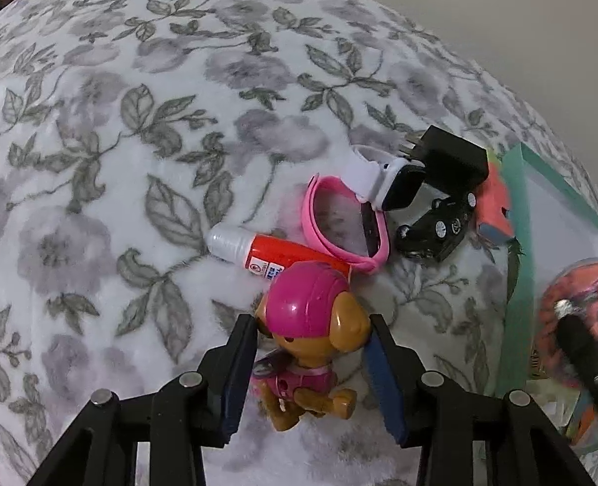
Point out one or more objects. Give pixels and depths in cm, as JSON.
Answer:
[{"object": "flowered cloth", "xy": [121, 182], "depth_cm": 16.7}, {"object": "toy dog", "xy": [309, 341], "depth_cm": 10.7}]

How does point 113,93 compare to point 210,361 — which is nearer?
point 210,361

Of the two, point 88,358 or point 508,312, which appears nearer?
point 88,358

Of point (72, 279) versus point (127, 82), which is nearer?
point (72, 279)

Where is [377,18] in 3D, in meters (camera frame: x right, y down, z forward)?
(0.103, -0.301, 0.317)

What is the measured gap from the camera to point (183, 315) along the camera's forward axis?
151 millimetres

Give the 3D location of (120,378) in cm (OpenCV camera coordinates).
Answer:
(-9.5, 7.1, 12.9)

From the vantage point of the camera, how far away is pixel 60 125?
16.8cm

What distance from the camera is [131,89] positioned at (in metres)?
0.193

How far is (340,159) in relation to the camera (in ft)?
0.690

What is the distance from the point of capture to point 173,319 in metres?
0.149

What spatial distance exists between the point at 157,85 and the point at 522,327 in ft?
1.100

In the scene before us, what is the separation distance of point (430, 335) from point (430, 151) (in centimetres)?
12.5

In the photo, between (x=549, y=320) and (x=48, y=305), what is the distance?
280 mm

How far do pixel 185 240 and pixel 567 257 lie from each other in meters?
0.377

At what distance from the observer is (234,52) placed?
230mm

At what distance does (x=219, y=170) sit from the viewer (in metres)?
0.186

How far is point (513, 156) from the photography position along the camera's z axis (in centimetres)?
24.3
